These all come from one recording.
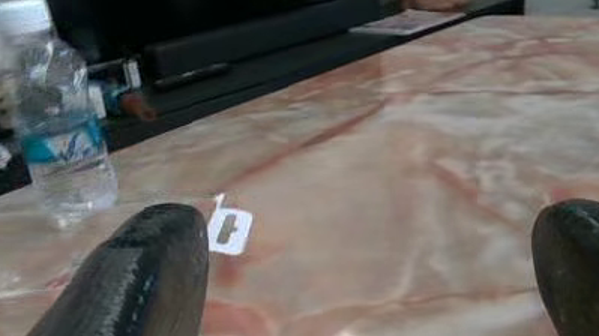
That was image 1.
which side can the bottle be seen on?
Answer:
left
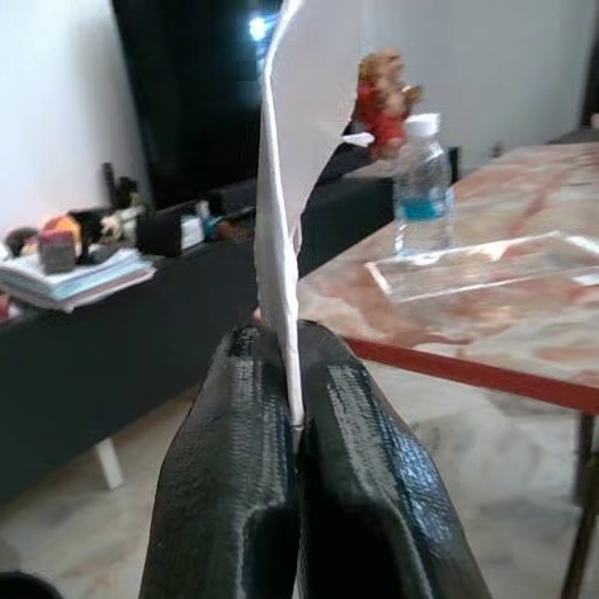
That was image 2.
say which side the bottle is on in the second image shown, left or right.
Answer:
right
